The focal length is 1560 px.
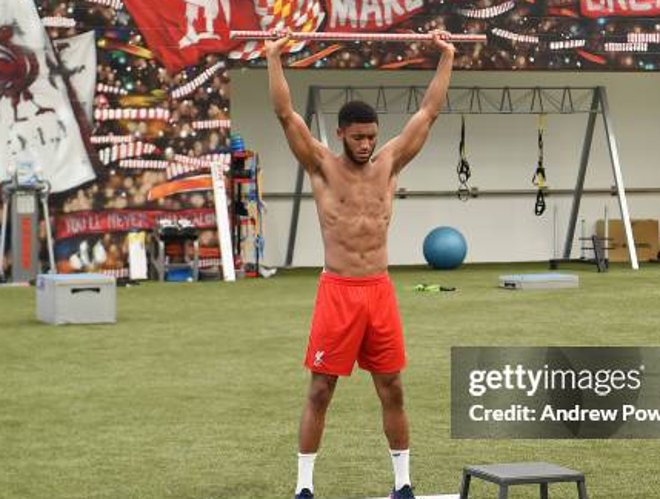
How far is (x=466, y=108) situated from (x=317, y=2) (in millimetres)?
4913

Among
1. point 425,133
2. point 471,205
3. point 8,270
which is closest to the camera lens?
point 425,133

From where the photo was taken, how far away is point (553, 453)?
25.3 feet

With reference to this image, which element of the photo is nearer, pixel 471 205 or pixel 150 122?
pixel 150 122

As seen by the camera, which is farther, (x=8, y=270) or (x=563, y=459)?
(x=8, y=270)

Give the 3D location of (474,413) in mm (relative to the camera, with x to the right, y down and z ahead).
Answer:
(483, 547, 5189)

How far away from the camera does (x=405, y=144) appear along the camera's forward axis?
6.43m

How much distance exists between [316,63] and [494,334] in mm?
9885

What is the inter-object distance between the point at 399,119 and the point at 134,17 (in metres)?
5.76

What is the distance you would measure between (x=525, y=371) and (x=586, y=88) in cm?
2176

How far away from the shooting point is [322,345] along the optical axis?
6.24m

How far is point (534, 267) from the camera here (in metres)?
25.3

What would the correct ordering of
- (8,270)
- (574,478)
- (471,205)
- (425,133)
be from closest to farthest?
(574,478) < (425,133) < (8,270) < (471,205)

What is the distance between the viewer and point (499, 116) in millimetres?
26806

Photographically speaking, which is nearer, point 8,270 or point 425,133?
point 425,133

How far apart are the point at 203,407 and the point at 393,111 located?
16671mm

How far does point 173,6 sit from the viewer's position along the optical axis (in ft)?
73.6

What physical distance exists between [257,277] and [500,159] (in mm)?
6145

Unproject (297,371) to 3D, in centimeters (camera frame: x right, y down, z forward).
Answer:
(-23, 88, 1120)

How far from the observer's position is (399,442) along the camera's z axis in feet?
20.7

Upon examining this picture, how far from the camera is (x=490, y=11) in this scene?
2330 centimetres

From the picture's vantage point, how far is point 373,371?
632cm

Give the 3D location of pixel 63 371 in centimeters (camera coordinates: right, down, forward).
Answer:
(-191, 88, 1125)
